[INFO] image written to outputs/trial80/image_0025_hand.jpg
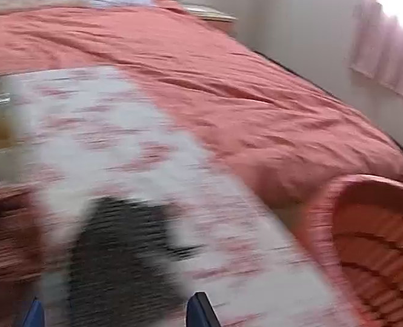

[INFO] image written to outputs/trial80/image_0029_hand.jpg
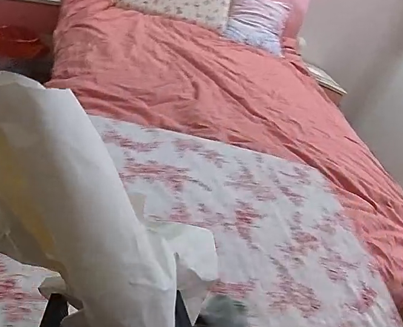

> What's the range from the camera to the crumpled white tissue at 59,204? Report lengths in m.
0.08
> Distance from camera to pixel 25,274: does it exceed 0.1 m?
Yes
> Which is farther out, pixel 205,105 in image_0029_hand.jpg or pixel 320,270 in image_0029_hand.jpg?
pixel 205,105 in image_0029_hand.jpg
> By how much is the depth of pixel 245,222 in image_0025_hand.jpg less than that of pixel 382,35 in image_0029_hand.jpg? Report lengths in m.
2.59
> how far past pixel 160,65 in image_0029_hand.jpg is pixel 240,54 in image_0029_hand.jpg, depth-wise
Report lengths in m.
0.62
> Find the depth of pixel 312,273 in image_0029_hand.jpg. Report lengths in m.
0.37
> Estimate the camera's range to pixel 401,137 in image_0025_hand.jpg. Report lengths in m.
2.41
